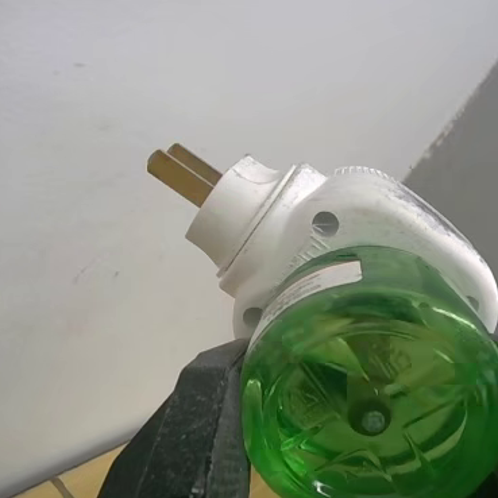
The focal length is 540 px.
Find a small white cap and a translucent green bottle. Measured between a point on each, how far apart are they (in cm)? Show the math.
Small white cap: pixel (219, 228), depth: about 10.7 cm
Translucent green bottle: pixel (377, 400), depth: about 8.4 cm
Gap in the image plane: about 4.2 cm
Depth gap = 10.7 - 8.4 = 2.3 cm
Total distance = sqrt(gap in the image plane^2 + depth gap^2) = sqrt(4.2^2 + 2.3^2) = 4.8 cm
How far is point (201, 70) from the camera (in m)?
0.243
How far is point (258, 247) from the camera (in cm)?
10.6
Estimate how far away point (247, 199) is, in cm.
10.7
